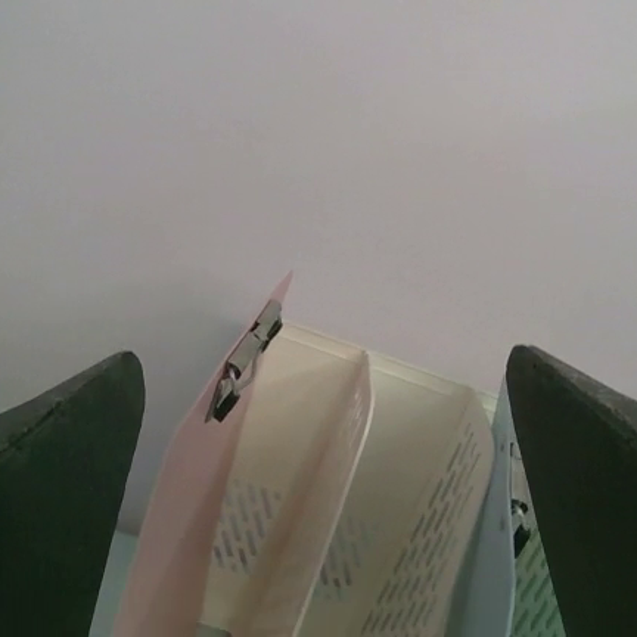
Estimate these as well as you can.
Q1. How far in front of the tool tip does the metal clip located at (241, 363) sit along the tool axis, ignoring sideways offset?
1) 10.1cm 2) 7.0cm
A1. 2

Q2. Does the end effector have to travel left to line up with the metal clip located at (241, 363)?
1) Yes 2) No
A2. 1

